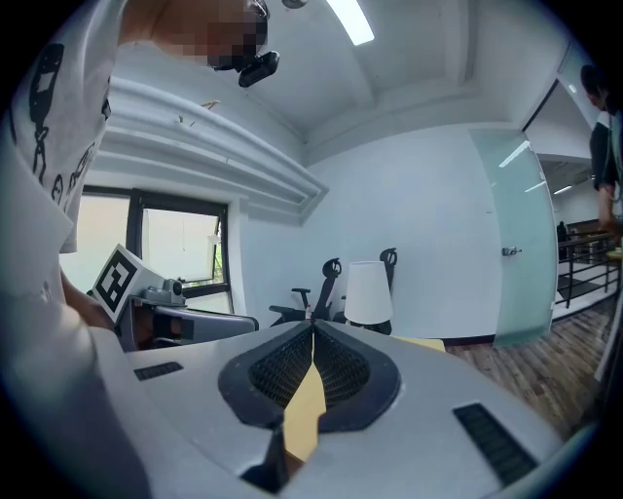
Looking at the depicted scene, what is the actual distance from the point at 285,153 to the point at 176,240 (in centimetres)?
175.6

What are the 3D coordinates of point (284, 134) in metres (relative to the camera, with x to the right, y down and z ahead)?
(-0.416, -1.734, 1.876)

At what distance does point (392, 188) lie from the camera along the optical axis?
1445mm

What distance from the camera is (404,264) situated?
1391mm

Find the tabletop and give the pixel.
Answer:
(309, 404)

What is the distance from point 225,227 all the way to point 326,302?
1.317 meters

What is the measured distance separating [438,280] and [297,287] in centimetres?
165.1

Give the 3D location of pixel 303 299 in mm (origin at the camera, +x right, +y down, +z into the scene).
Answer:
(-116, 630, 1818)

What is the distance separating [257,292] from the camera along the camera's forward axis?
56.79 inches

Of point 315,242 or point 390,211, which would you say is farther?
point 315,242

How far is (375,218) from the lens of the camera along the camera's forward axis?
1563mm

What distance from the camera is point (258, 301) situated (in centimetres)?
143.4

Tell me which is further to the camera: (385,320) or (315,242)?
(315,242)

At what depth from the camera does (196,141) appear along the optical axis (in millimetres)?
755

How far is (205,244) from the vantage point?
4.736 ft

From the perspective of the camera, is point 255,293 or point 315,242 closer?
point 255,293

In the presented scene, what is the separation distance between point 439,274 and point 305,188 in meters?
1.828

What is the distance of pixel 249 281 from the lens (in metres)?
1.374
